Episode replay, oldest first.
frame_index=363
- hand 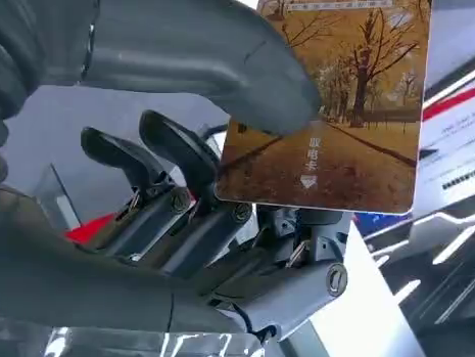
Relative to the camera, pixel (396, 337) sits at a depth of 11.8 ft.
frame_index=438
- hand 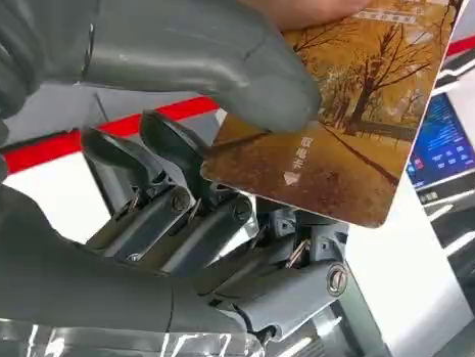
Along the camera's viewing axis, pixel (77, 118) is 9.9 ft out.
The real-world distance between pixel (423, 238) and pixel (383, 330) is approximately 2.9 ft.
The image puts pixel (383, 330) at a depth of 10.4 ft.
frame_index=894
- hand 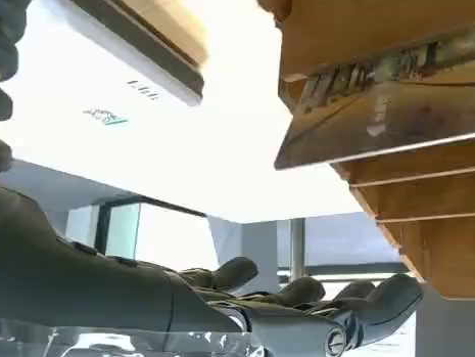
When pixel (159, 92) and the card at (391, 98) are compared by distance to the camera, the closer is the card at (391, 98).
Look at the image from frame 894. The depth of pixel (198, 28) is 0.8 ft.
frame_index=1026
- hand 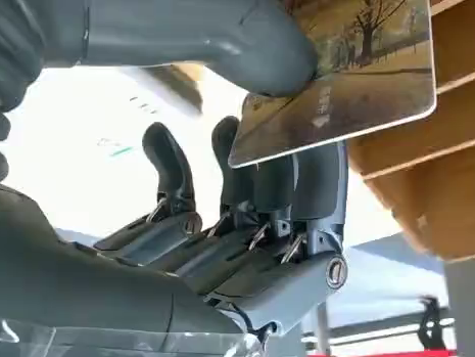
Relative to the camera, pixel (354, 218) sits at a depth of 1.9 ft.
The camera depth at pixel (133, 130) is 1.0 ft.
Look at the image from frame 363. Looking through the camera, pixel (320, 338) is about 10.7 ft away.
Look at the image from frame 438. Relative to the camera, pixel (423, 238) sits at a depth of 11.6 ft.
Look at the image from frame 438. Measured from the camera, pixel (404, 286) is 11.0 ft away.
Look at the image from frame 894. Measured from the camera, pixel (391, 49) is 0.4 ft away.
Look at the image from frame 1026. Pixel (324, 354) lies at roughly 6.5 ft from the camera.
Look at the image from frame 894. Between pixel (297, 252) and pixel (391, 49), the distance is 7.1 ft.
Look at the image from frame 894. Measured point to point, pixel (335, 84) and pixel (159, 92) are 0.5 ft apart.
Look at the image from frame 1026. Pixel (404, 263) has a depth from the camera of 12.4 ft.
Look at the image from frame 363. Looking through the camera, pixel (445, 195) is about 21.3 ft away.
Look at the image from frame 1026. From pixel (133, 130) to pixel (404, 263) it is 12.7 ft.
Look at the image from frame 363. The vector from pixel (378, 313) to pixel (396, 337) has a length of 0.9 ft.
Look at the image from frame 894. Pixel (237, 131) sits 1.3 ft from the camera.
